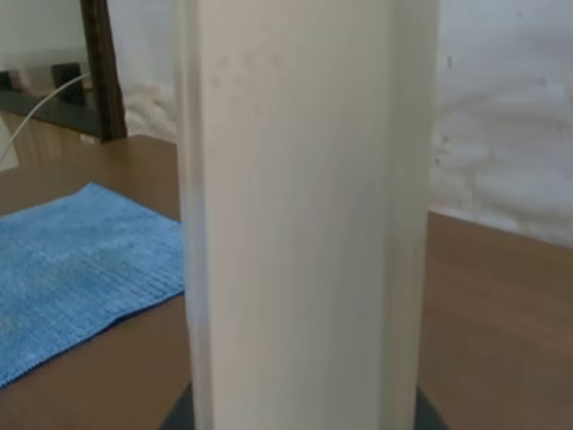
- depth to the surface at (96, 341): 37.2 centimeters
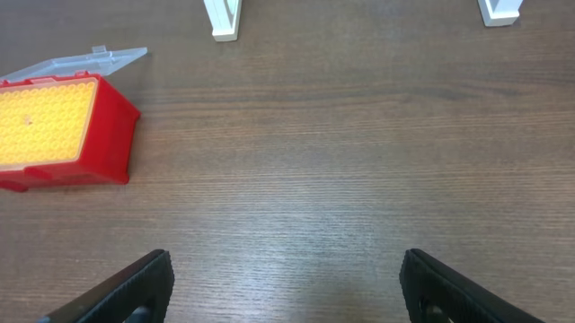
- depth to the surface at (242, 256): 24.3 centimeters
